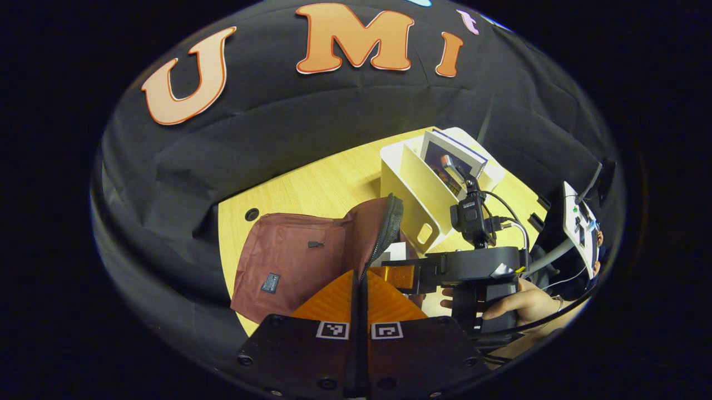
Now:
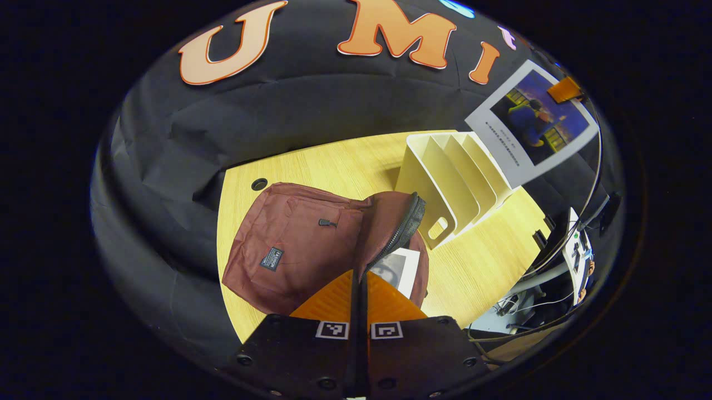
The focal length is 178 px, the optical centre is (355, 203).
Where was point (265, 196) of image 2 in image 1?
[257, 229]
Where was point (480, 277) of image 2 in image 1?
hidden
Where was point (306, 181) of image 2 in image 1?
[295, 205]
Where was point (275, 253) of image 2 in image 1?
[272, 277]
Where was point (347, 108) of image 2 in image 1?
[320, 127]
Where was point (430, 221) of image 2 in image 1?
[416, 228]
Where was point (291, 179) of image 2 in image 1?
[280, 205]
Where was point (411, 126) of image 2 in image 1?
[389, 132]
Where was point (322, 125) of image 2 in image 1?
[299, 148]
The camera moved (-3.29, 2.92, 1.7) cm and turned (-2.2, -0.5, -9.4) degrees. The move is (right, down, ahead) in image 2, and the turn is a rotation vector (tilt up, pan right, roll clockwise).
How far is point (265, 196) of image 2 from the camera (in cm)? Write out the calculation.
Match in image 1: (257, 229)
Lens distortion: too large to triangulate
Depth by eye ≈ 34.5 cm
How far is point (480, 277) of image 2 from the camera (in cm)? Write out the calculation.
Match in image 1: hidden, so can't triangulate
Depth by eye ≈ 34.5 cm
